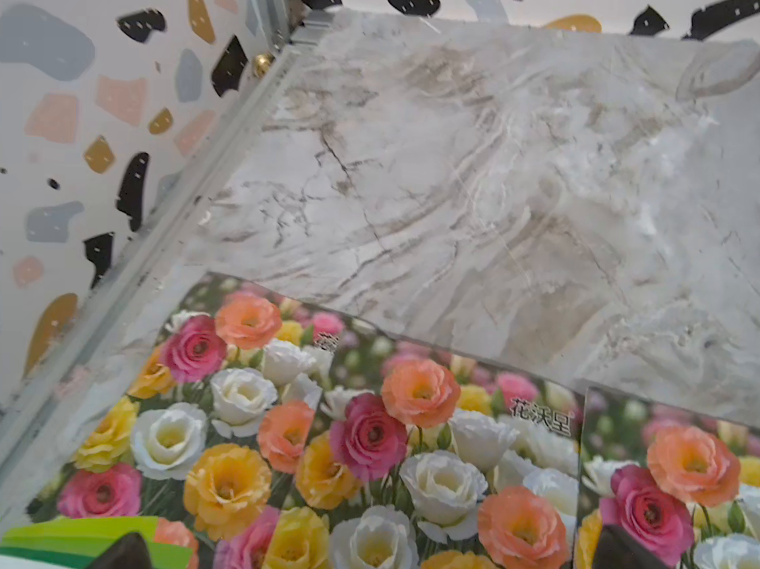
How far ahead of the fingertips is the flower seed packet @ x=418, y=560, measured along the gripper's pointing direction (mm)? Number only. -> 50
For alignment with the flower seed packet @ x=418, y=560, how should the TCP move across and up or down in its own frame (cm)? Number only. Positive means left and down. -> -2, 8
